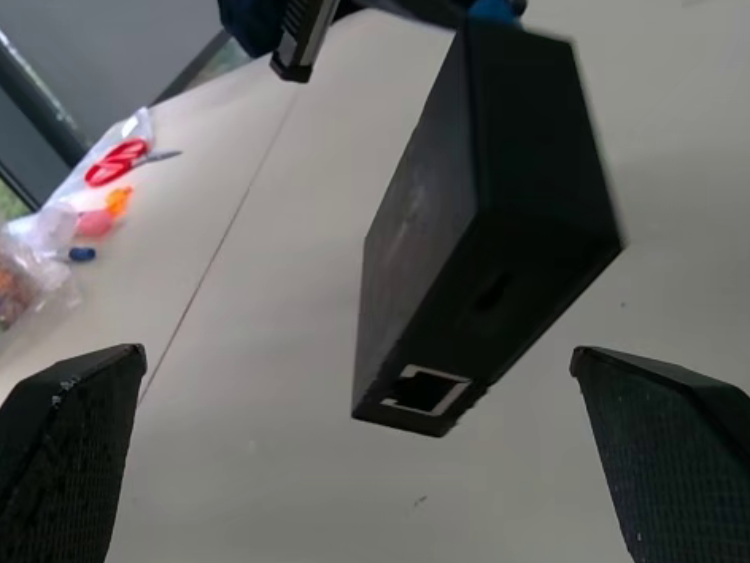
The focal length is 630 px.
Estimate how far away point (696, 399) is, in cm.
7.1
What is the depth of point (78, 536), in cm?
7.4
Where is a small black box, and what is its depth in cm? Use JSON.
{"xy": [493, 229], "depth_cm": 8.5}
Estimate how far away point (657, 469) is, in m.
0.079
